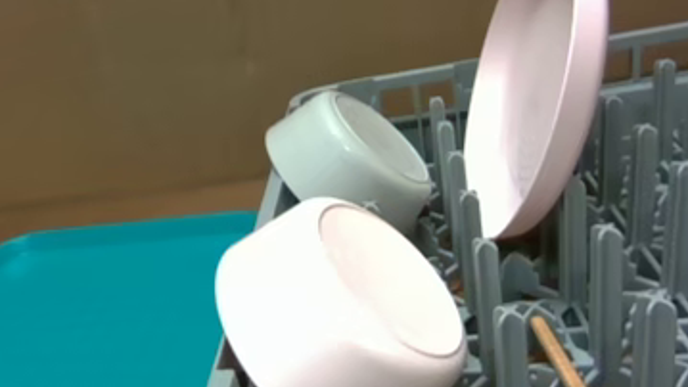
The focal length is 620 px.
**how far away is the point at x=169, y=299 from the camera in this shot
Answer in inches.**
Its depth is about 18.4 in.

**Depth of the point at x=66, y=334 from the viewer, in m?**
About 0.443 m.

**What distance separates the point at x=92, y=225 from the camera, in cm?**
Its depth is about 61.7 cm.

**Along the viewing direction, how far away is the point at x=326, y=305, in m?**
It's 0.238 m away.

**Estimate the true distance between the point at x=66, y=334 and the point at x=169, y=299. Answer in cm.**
About 8.2 cm apart.

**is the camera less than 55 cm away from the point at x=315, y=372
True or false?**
true

